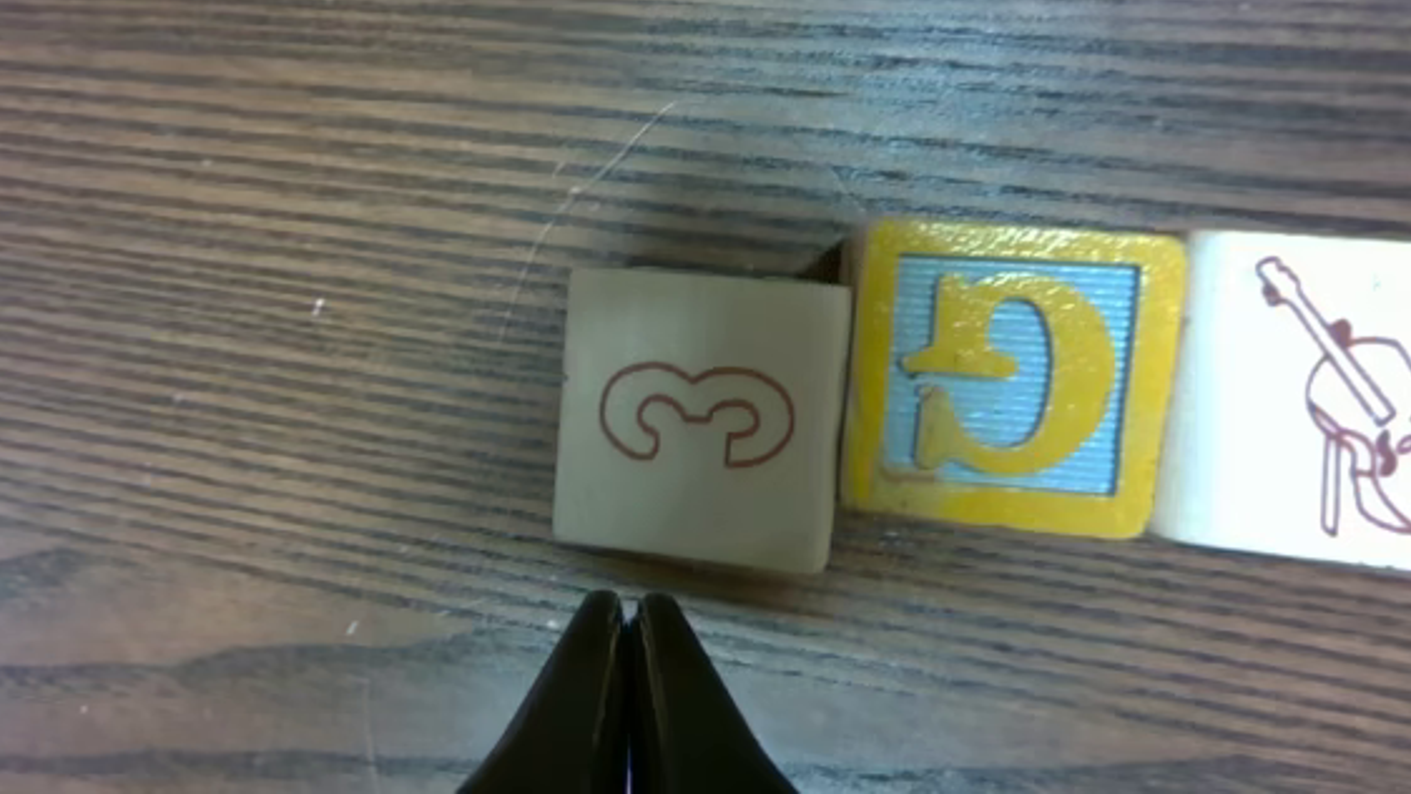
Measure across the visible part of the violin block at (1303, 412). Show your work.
Actual size ≈ 3.0 cm
Endpoints: (1293, 554), (1317, 236)
Size in the image = √((1317 - 1293)² + (554 - 236)²) = 319 px
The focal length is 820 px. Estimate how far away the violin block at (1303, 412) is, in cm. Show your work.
Depth = focal length · actual size / size in the image = 820 · 3.0 / 319 = 7.7 cm
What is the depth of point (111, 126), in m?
0.128
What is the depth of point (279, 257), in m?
0.124
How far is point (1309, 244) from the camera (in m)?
0.075
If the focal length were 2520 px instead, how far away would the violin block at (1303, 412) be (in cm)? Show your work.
Depth = focal length · actual size / size in the image = 2520 · 3.0 / 319 = 23.7 cm
